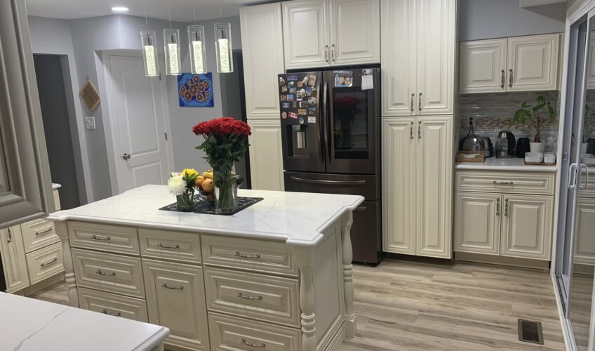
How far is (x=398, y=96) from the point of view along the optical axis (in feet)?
12.5

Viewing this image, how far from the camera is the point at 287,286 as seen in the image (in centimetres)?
231

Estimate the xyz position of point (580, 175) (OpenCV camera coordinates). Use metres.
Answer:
(1.57, 0.00, 2.48)

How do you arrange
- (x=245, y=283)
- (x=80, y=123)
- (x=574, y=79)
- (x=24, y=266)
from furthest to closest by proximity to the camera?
(x=80, y=123) > (x=24, y=266) > (x=574, y=79) > (x=245, y=283)

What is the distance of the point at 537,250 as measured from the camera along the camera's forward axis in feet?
12.2

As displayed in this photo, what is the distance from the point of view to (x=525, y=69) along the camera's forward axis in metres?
3.73

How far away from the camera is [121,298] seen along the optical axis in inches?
110

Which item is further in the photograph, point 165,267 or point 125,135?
point 125,135

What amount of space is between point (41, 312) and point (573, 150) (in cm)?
311

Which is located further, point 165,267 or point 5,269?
point 5,269

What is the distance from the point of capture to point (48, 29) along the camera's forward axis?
4535 mm

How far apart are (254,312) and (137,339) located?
1135 mm

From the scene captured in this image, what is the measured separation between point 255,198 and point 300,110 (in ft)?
4.17

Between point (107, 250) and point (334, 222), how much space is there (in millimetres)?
1412

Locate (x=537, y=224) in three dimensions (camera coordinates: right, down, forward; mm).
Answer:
(1966, 406, 3676)

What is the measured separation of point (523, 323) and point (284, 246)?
1.82 meters

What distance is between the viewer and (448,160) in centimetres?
374

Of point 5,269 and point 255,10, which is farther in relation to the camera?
point 255,10

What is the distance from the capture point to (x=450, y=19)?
139 inches

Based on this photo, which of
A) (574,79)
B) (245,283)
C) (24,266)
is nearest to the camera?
(245,283)

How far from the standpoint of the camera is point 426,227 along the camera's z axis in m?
3.91

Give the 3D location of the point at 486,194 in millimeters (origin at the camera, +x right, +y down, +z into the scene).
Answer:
(1602, 163, 3795)

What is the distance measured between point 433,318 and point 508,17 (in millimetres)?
2505
